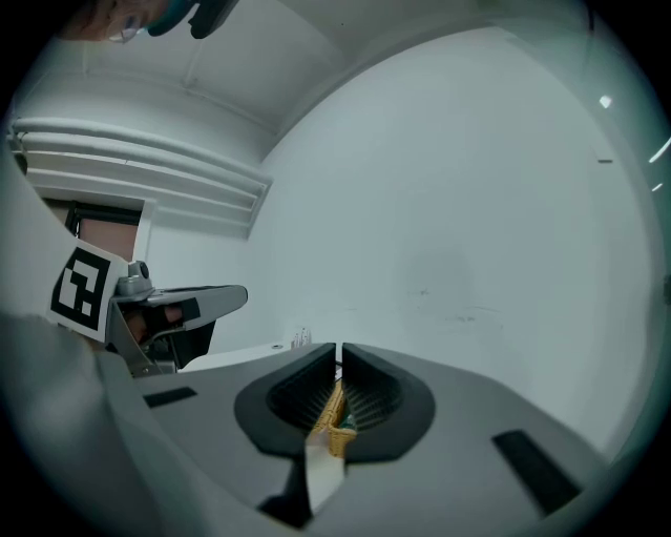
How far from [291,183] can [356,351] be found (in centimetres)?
113.9

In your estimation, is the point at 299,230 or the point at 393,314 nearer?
the point at 393,314

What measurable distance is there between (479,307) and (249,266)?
1.527m

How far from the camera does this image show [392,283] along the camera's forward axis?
0.510m

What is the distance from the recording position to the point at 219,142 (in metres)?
1.124

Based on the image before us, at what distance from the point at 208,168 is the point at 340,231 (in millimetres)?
1232

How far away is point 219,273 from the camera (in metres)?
1.218

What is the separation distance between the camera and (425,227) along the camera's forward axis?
1.466ft

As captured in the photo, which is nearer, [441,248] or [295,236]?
[441,248]

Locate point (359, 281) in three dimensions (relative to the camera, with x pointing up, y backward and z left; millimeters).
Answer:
(-48, -593, -91)

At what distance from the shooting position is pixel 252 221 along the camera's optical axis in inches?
53.80

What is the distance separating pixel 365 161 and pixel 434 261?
0.510 metres

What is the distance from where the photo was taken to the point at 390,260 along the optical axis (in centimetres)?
52.0

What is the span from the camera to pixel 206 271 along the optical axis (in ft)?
3.726

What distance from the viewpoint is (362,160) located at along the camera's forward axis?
619mm

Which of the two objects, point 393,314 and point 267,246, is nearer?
point 393,314

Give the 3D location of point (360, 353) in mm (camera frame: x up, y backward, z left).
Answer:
(-52, -90, -15)
